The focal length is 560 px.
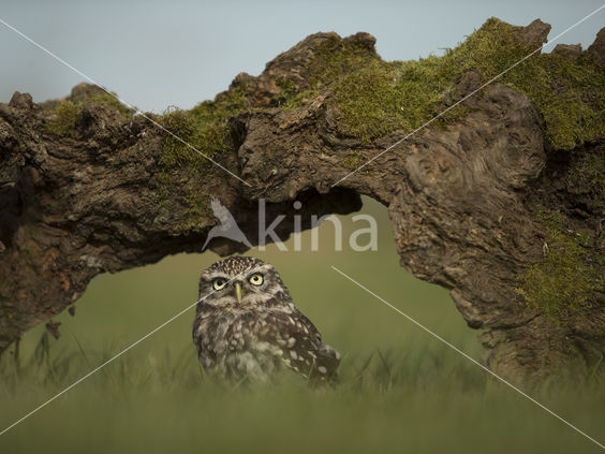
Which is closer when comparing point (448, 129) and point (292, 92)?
point (448, 129)

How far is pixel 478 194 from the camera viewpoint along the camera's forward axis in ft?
13.2

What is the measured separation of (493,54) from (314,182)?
1.73 meters

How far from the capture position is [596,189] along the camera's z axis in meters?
4.30

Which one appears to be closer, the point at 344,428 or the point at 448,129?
the point at 344,428

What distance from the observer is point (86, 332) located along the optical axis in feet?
22.2

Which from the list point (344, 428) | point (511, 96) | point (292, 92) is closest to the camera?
point (344, 428)

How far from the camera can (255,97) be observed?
5148 millimetres

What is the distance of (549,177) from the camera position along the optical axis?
175 inches

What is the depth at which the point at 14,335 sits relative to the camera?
4.96 meters

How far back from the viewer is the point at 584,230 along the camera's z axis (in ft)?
14.2

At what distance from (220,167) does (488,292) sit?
94.4 inches

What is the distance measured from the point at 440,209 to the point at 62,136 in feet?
10.7

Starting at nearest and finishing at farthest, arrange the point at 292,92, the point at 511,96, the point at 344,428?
the point at 344,428
the point at 511,96
the point at 292,92

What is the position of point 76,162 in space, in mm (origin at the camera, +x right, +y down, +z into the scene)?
(-1989, -567, 4856)

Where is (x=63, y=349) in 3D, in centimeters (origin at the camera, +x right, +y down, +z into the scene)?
(-228, 117, 525)

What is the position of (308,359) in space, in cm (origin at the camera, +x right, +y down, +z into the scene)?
(5, 104, 439)

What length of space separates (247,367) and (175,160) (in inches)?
72.1

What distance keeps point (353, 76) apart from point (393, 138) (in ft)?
2.26

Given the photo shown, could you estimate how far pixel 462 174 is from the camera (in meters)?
4.03

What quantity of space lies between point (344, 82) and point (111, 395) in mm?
3002

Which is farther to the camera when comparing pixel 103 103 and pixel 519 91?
pixel 103 103

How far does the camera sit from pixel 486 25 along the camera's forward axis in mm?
4662
